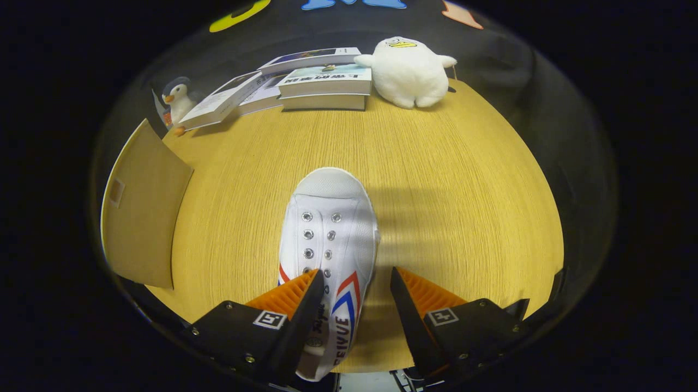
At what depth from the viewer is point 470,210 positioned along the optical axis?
20.2cm

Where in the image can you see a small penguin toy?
[177, 100]

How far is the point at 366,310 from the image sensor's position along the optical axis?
160 mm

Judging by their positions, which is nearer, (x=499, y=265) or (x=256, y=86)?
(x=499, y=265)

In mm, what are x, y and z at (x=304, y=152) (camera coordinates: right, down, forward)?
(-73, -85, 249)

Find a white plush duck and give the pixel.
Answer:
(409,71)

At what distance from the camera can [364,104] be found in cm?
27.5

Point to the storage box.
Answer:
[143,207]

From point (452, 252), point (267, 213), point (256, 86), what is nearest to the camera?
point (452, 252)

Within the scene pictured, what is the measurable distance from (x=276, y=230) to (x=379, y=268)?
0.429ft

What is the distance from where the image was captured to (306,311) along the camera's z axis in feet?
0.298

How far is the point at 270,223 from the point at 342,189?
0.111 meters

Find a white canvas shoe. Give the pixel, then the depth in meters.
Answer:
[329, 234], 0.150 meters

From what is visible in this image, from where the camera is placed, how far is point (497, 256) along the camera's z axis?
173 millimetres

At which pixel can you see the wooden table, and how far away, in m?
(447, 179), 0.221 m

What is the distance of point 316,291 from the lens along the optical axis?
0.387 feet

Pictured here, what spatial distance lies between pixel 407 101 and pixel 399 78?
0.192 feet

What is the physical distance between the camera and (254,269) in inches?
7.10

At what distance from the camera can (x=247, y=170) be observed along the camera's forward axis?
0.242 metres

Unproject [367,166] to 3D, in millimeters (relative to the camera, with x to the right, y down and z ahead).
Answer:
(18, -55, 234)

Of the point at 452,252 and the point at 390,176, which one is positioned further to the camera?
the point at 390,176

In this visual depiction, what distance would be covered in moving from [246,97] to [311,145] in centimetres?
27.9
